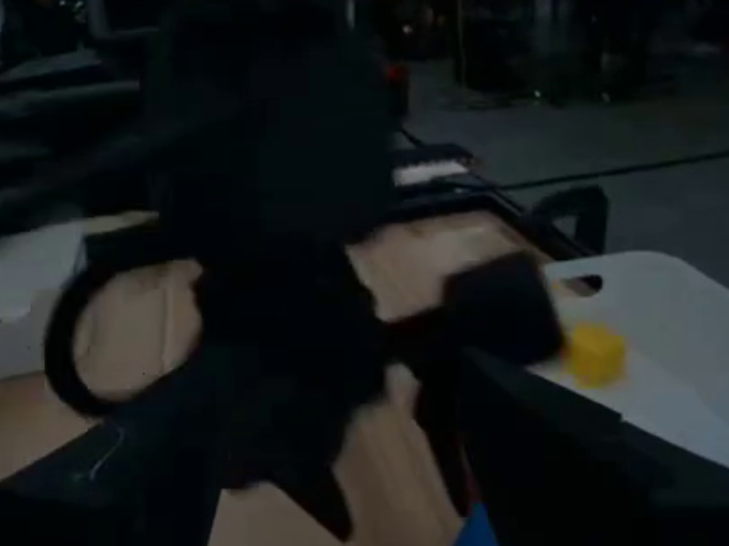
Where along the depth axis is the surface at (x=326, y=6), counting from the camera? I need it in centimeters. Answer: roughly 14.1 cm
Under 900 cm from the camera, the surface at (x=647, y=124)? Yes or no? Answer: yes
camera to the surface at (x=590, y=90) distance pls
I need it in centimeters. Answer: roughly 425.0 cm
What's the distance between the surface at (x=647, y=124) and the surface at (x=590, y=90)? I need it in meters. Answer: roughly 0.650 m
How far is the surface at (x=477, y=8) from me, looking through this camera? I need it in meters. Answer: roughly 4.545 m
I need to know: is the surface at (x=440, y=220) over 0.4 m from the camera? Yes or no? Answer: yes
